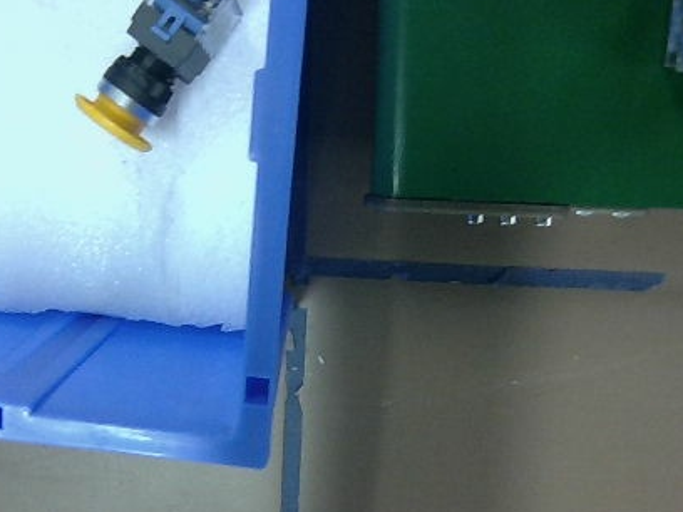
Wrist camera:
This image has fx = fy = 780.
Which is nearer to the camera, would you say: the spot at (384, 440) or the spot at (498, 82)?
spot at (498, 82)

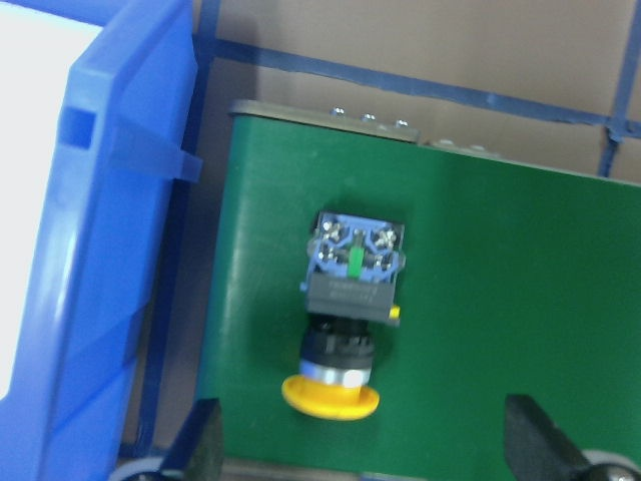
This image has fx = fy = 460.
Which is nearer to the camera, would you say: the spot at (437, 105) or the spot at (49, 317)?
spot at (49, 317)

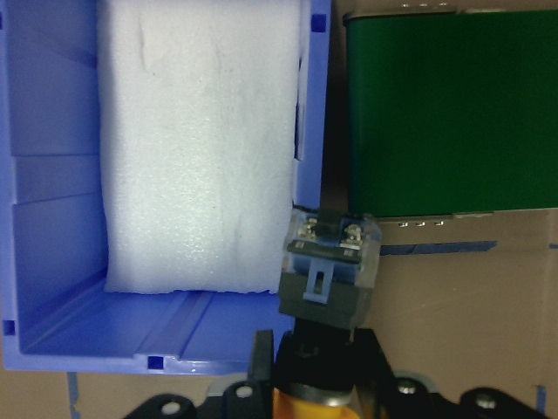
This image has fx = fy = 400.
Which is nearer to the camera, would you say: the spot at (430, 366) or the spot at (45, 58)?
spot at (45, 58)

